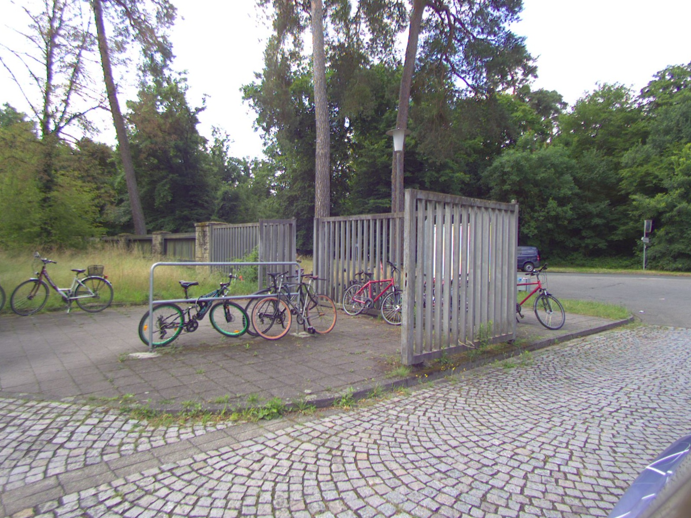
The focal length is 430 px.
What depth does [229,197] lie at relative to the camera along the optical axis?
44.1 meters

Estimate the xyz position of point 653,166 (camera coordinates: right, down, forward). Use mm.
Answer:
(26575, -7722, 39405)

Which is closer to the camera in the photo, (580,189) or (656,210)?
(656,210)

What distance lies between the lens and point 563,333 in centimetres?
829

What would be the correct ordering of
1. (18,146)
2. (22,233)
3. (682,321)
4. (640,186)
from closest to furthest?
(682,321), (18,146), (22,233), (640,186)

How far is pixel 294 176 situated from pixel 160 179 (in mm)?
17450

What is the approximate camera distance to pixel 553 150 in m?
41.0

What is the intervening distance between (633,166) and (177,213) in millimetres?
43431

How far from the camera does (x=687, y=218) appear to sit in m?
38.6

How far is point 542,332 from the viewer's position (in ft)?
27.0

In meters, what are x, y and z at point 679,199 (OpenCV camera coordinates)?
(27.34, -4.75, 37.61)

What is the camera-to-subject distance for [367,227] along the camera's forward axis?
9587 mm

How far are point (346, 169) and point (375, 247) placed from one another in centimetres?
3506

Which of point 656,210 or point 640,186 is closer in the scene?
point 656,210

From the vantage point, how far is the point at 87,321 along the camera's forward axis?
7.34m

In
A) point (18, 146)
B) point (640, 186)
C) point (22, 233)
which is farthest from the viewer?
point (640, 186)

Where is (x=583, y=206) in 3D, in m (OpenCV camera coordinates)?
(23.40, -5.05, 44.38)

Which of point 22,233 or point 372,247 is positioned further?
point 22,233

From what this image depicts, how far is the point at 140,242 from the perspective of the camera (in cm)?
2283

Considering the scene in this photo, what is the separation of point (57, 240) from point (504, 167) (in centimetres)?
3624

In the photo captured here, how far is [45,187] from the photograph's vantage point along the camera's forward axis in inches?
911

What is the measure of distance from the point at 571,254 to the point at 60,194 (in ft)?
151

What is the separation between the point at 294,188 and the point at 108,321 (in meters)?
33.8
